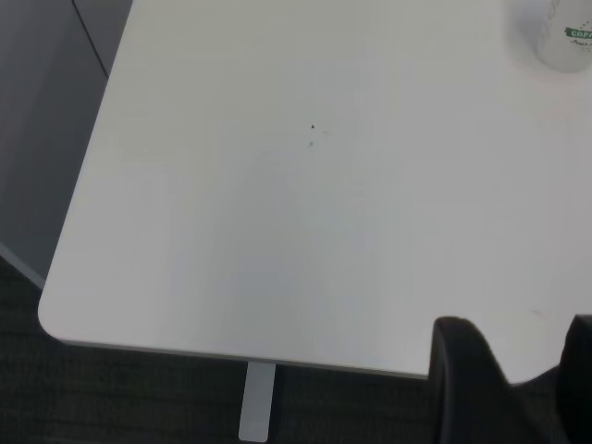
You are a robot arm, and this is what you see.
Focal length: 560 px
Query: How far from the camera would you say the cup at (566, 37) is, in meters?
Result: 0.546 meters
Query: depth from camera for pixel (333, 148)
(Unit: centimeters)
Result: 55.5 centimeters
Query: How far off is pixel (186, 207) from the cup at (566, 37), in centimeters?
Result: 39.6 centimeters
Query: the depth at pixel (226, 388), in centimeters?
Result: 132.1 centimeters
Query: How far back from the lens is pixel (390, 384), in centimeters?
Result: 131.6 centimeters
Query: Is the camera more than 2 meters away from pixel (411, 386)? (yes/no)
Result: no
